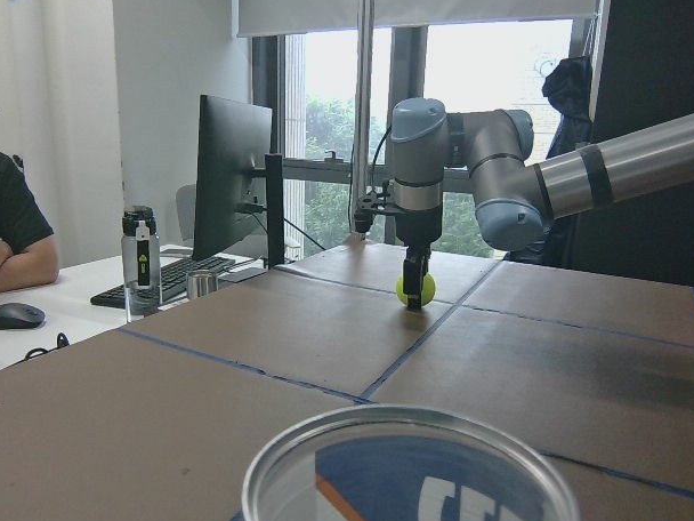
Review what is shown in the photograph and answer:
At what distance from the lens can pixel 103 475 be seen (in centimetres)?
45.0

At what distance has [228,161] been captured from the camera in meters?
1.101

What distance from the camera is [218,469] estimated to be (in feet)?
1.527

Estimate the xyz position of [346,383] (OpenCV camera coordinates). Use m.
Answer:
(-0.001, 0.148, 0.637)

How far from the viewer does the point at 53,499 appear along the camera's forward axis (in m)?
0.418

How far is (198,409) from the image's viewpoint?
22.19 inches

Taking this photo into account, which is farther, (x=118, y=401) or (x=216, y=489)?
(x=118, y=401)

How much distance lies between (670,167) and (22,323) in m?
1.093

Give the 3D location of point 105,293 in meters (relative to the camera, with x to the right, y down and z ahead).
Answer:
(-0.549, 0.074, 1.203)

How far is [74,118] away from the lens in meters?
2.226

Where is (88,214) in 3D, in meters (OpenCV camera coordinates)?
(-1.123, -0.201, 2.300)

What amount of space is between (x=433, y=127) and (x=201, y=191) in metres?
0.482

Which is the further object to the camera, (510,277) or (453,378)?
(510,277)

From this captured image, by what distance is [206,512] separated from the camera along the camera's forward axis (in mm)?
412

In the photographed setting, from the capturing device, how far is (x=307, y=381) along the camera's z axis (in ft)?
2.097

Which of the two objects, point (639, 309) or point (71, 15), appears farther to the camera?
point (71, 15)

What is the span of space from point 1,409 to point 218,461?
0.830 feet

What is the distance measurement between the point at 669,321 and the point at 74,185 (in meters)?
2.261

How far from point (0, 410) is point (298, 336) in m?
0.373

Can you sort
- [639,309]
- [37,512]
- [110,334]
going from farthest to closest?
[639,309] > [110,334] > [37,512]

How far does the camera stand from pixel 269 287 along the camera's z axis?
3.310 ft

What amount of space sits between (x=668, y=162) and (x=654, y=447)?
321 mm

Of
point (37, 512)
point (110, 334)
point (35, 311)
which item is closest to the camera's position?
point (37, 512)
